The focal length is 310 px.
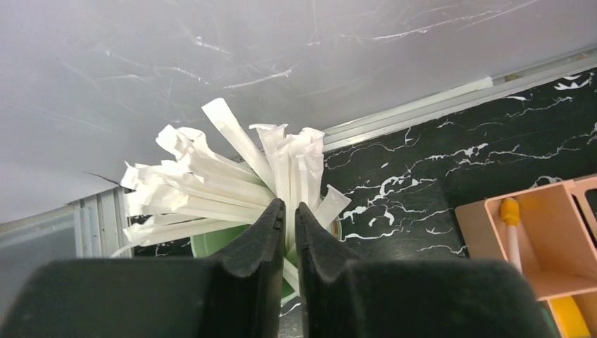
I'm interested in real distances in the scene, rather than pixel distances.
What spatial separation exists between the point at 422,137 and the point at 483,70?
0.354ft

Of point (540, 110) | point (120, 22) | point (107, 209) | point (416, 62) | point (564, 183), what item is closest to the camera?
point (120, 22)

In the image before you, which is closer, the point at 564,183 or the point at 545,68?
the point at 564,183

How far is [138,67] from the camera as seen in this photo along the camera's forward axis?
20.8 cm

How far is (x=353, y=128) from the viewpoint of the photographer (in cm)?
38.4

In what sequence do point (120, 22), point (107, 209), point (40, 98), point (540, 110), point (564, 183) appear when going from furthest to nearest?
point (107, 209)
point (540, 110)
point (564, 183)
point (40, 98)
point (120, 22)

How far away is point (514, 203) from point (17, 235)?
0.679 meters

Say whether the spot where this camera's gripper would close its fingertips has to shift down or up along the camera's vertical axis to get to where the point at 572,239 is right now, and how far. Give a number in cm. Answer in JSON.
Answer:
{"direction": "down", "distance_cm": 3.9}

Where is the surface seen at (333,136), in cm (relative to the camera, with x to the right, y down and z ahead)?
(5.1, -4.5, 38.8)

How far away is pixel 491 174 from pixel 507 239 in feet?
0.267

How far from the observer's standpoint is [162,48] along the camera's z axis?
0.197m

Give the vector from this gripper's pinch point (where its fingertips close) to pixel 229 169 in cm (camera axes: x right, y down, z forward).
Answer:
(-3.8, -1.9, 4.6)

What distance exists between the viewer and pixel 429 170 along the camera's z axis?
35.3 cm

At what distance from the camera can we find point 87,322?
0.096 ft

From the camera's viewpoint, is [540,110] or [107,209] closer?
[540,110]

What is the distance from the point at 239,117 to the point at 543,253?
13.08 inches

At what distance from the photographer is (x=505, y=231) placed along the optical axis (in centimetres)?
30.2

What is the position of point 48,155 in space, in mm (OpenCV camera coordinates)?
(-242, -16, 297)

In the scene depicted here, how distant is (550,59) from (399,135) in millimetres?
206

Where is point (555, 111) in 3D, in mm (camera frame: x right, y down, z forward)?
(293, -67, 335)

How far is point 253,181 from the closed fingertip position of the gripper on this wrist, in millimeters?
70

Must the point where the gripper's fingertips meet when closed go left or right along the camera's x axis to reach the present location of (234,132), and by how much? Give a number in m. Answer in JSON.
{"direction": "left", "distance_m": 0.034}

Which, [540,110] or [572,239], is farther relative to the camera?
[540,110]

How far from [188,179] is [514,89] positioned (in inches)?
15.12

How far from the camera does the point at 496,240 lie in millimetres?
249

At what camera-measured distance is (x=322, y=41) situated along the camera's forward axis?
9.19 inches

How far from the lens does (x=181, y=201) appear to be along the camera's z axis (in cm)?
18.5
